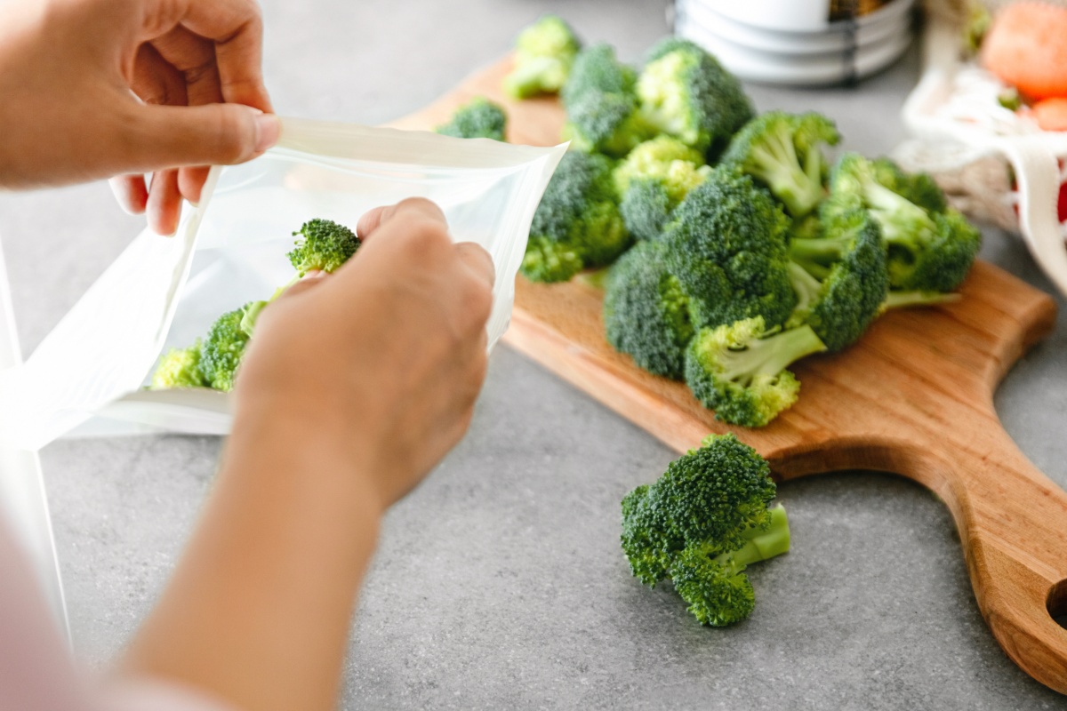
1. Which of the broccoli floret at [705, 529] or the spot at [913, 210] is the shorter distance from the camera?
broccoli floret at [705, 529]
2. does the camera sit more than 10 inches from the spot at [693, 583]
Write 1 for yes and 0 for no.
1
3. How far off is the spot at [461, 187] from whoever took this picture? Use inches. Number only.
24.2
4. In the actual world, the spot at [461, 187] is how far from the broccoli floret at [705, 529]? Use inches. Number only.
6.7
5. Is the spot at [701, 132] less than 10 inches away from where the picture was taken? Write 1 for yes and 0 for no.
0
